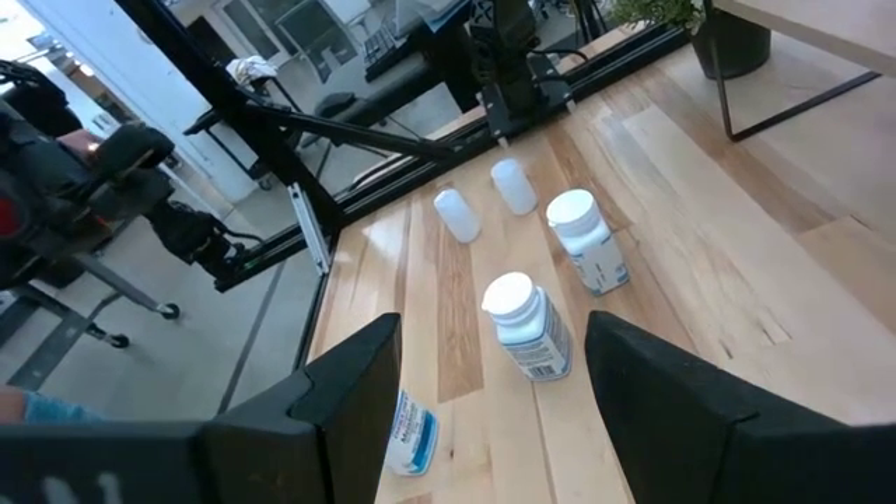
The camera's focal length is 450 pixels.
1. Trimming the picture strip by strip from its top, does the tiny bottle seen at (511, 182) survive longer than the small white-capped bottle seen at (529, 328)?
No
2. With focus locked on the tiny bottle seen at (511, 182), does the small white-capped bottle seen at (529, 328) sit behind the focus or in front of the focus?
In front of the focus
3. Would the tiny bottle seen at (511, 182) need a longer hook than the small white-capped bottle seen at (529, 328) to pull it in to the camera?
Yes
